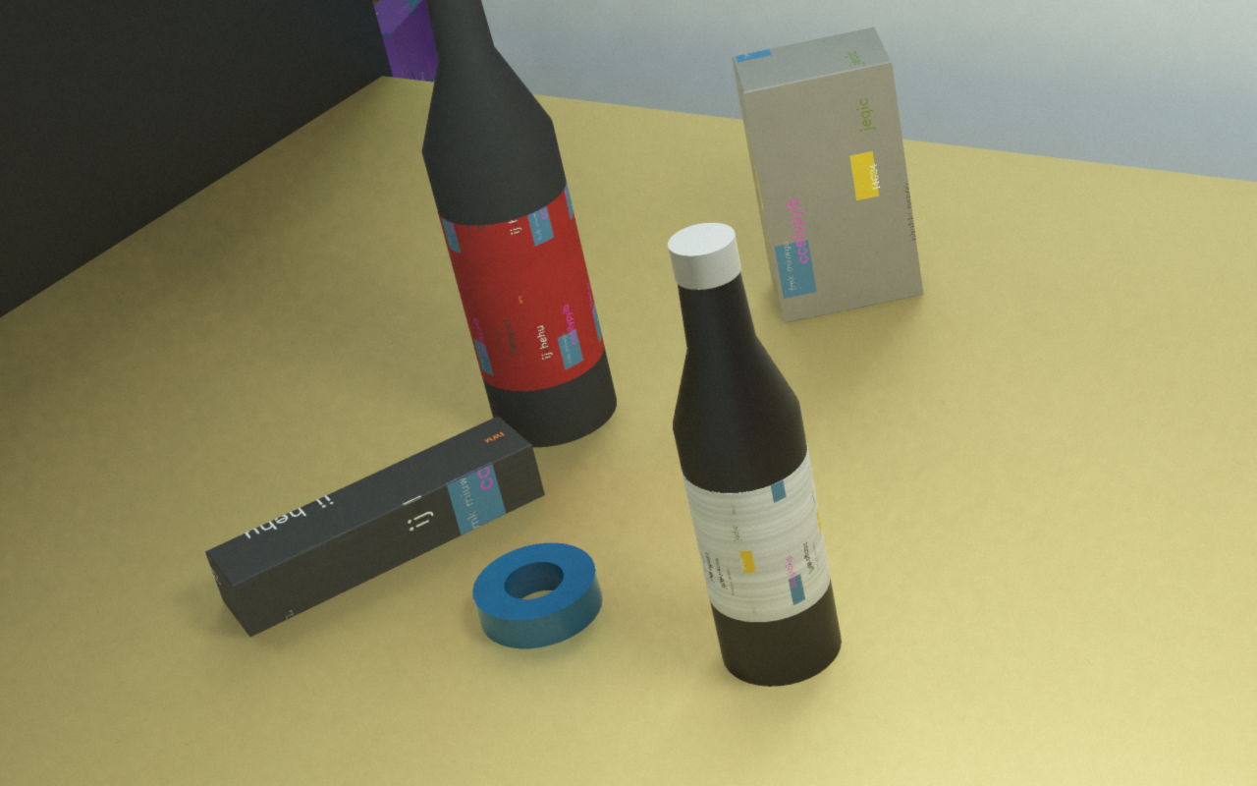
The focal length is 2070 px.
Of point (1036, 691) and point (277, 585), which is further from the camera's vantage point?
point (277, 585)

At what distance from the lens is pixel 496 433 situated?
118.5 centimetres

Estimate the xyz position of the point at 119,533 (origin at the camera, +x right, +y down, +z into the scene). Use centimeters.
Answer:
(-30.6, 8.4, 124.2)

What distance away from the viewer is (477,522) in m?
1.170

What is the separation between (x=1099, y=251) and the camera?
1.302m

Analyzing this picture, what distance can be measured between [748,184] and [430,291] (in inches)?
9.49

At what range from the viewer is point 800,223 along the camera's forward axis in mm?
1266

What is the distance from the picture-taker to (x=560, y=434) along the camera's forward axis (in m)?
1.227

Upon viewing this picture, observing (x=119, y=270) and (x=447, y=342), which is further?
(x=119, y=270)

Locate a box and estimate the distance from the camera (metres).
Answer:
(374, 525), 1.136 metres

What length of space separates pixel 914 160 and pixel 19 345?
25.72 inches

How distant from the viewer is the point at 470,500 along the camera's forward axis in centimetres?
116.2

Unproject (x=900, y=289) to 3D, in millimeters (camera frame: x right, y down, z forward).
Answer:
(170, -65, 1294)

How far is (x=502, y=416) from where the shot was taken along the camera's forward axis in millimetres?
1234

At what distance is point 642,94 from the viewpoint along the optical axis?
177.4 centimetres

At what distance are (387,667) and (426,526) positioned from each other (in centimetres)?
10.3

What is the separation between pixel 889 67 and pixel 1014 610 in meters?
0.362

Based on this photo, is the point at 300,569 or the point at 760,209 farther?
the point at 760,209
